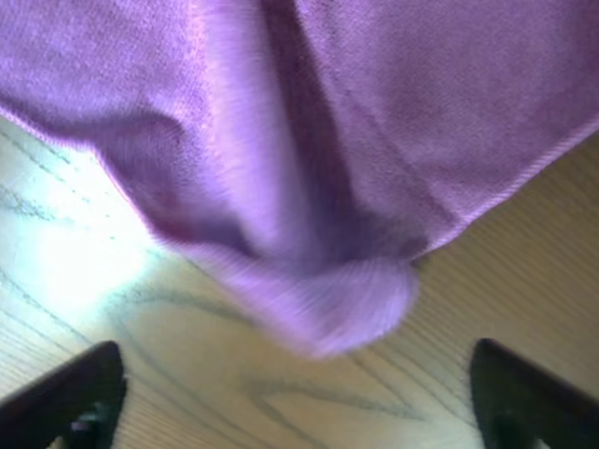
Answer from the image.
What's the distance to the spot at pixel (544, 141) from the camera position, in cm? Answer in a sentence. The z-distance from the camera to the spot at pixel (544, 141) is 18.5 centimeters.
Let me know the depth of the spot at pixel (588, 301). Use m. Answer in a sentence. Relative to the camera, the spot at pixel (588, 301) sits at a depth of 0.219 meters.
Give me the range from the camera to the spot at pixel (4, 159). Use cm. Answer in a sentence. The depth of the spot at pixel (4, 159) is 18.8 centimeters.
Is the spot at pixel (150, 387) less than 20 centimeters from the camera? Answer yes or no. no
